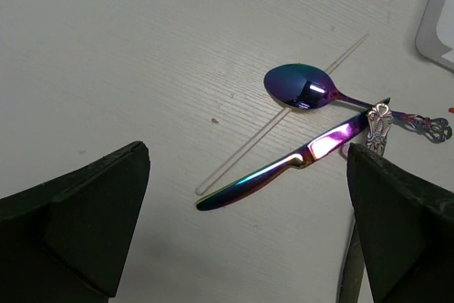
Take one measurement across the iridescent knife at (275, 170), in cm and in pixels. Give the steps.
Actual size ~ 18.2 cm
Edges: (202, 210), (368, 121)
Size in the image = sqrt((368 - 202)**2 + (210 - 121)**2) = 188 px
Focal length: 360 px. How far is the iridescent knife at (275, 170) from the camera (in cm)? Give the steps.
Distance = focal length * actual size / size in the image = 360 * 18.2 / 188 = 34.9 cm
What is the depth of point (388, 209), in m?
0.100
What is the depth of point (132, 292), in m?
0.307
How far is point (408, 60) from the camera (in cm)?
37.6
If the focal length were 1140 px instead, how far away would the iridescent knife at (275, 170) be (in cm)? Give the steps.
Distance = focal length * actual size / size in the image = 1140 * 18.2 / 188 = 110.4 cm
